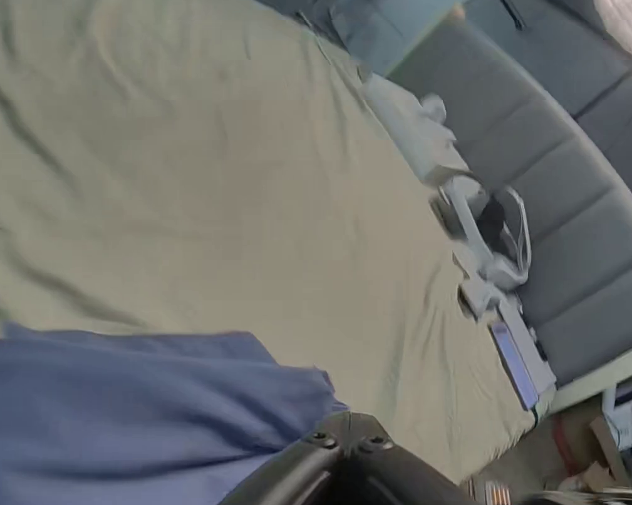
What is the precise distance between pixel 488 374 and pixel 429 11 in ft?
9.861

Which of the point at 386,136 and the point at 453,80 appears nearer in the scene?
the point at 386,136

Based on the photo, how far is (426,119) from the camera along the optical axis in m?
0.751

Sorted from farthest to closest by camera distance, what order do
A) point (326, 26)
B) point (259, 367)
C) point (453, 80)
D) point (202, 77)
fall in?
point (326, 26), point (453, 80), point (202, 77), point (259, 367)

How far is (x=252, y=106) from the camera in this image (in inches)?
18.32

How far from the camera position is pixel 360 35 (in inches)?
125.79

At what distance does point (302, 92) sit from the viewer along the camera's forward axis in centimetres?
61.1

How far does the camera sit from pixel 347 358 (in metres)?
0.308

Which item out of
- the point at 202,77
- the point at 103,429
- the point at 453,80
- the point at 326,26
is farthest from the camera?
the point at 326,26

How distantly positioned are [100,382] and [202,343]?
0.248 feet

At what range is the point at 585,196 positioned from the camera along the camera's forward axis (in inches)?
23.89

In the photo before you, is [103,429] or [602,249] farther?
[602,249]

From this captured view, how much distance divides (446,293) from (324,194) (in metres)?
0.233

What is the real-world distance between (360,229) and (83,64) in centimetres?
38.9

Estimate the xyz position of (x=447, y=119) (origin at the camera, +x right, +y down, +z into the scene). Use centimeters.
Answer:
(36.4, -38.2, 91.9)

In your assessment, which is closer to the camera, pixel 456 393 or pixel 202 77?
pixel 456 393

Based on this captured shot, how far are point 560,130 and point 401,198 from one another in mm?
458

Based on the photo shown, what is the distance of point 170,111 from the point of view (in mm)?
349

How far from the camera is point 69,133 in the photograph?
0.817 feet

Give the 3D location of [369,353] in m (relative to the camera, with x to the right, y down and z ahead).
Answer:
(0.049, 0.097, 0.327)

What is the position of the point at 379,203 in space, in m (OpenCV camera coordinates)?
(0.097, -0.076, 0.536)

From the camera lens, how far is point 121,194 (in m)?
0.256

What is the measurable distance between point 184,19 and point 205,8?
0.124 m
